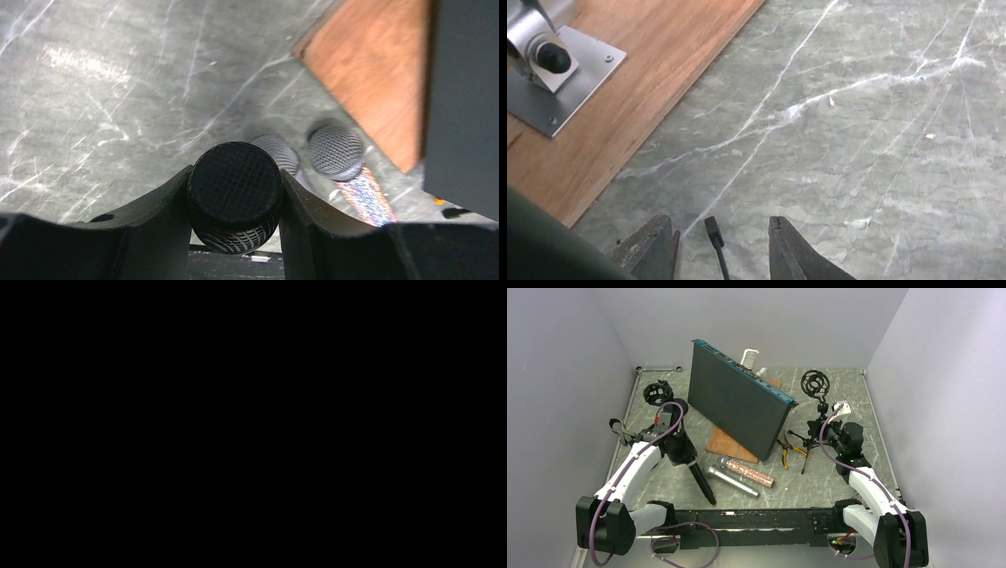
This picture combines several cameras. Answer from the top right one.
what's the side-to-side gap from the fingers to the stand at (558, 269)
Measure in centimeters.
1.6 centimeters to the left, roughly.

